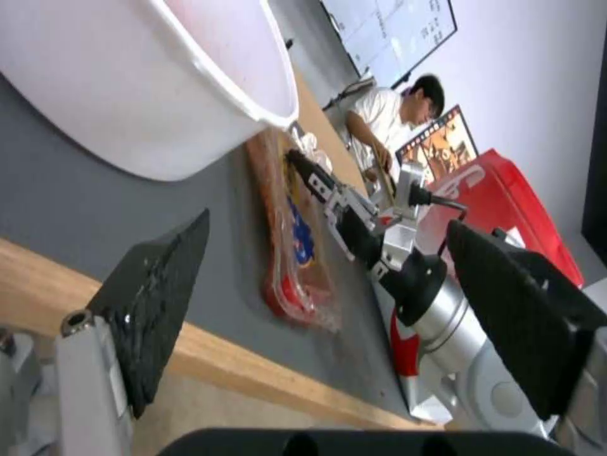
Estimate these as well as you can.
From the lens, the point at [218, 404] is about 22 cm away.
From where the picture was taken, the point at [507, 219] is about 41 cm away.
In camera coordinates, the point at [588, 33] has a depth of 321 cm.
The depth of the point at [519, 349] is 9 cm.
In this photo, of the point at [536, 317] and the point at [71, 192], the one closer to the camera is the point at [536, 317].
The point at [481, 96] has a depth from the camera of 355 cm.
